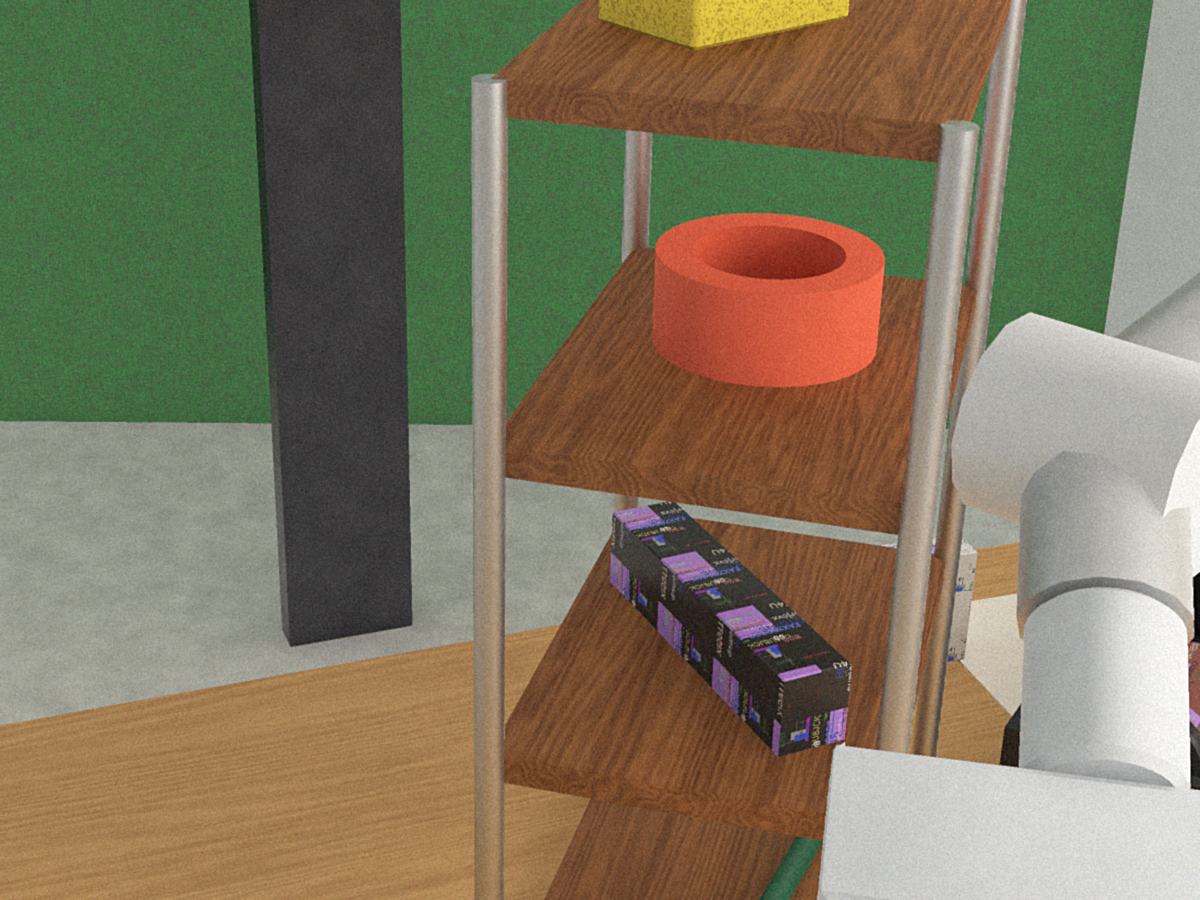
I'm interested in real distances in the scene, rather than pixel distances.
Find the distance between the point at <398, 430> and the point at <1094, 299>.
1.45 m
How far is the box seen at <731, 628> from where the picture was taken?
1.00 m
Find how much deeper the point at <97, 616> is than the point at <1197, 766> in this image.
1.95 m
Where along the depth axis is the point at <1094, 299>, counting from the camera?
3.71 m
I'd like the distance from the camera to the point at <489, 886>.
1.00 m
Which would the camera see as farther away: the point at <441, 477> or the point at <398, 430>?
the point at <441, 477>
